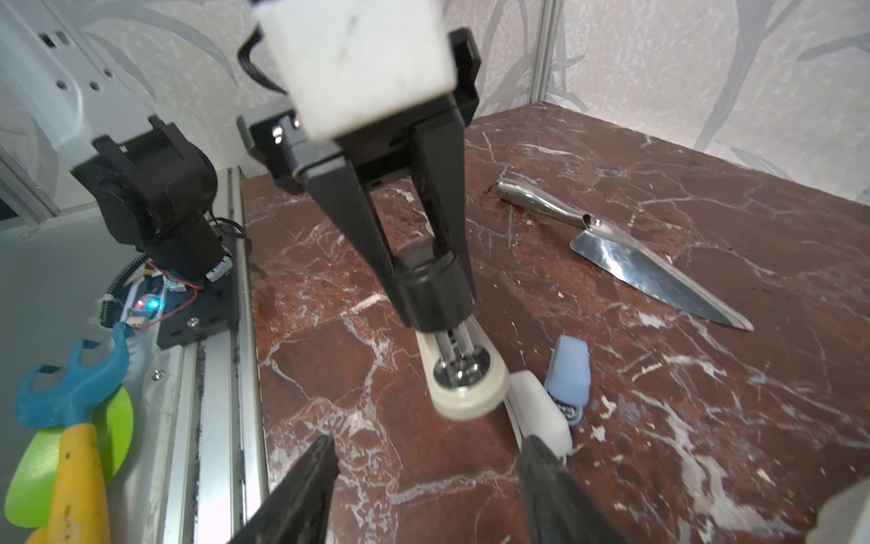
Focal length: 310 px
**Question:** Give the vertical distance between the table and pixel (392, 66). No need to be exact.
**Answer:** 22 cm

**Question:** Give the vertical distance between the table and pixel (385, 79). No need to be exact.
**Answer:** 22 cm

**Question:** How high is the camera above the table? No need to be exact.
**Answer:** 23 cm

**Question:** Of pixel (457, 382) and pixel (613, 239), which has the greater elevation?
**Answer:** pixel (457, 382)

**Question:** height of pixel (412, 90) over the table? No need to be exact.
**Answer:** 22 cm

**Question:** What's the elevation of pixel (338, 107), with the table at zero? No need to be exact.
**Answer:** 22 cm

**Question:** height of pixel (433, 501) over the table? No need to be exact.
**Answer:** 0 cm

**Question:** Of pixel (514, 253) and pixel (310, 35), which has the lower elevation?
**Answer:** pixel (514, 253)

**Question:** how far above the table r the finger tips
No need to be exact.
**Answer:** 13 cm

